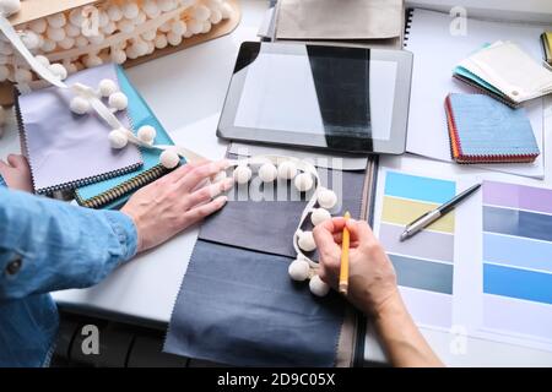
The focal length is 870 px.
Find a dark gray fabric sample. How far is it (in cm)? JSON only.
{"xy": [252, 312], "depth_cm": 97.9}
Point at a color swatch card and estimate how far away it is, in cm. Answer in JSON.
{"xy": [423, 248], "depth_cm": 102.7}
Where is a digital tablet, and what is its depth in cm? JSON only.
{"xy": [318, 98], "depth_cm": 115.0}
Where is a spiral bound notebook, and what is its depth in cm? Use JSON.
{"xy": [443, 82], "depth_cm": 120.1}
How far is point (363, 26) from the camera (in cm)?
121.7
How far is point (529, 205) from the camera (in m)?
1.06
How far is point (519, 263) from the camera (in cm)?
101.4
